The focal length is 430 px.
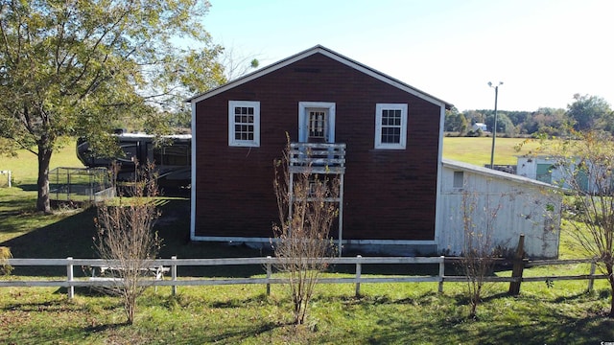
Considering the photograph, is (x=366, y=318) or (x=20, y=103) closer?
(x=366, y=318)

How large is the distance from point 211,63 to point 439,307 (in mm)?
16612

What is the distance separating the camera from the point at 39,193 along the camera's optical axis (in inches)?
773

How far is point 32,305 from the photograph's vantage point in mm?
8359

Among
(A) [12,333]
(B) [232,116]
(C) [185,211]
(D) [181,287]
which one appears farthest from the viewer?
(C) [185,211]

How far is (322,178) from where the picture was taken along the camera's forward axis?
15.1 meters

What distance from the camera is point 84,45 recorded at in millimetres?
17203

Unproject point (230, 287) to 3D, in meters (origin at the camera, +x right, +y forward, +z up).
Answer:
(-1.80, 10.14, -2.71)

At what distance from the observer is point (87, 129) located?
17.6 meters

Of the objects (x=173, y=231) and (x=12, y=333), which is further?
(x=173, y=231)

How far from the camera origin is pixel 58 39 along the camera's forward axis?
16.9 m

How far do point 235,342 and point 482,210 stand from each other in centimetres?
1100

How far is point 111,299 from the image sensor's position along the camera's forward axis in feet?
28.5

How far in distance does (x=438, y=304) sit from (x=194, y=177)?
969cm

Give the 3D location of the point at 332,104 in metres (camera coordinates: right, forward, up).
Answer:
(0.89, 15.07, 2.38)

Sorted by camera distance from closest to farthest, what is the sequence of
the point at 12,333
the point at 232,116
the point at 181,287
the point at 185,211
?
the point at 12,333
the point at 181,287
the point at 232,116
the point at 185,211

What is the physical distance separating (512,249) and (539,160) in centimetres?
1743

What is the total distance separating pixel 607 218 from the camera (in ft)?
26.3

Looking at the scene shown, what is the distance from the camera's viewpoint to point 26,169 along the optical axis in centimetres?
3769

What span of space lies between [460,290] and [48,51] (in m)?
17.1

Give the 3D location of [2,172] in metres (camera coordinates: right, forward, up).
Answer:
(-21.83, 30.75, 0.03)

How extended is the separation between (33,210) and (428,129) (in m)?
17.8
